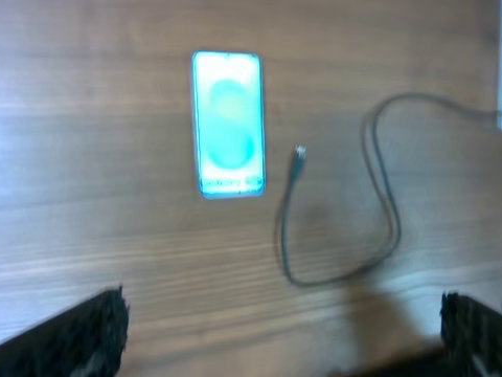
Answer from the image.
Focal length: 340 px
Tell me the width of the phone in the real world.
0.075m
wondering how long the phone is
0.155m
Can you tell how far the phone is from the camera?
0.369m
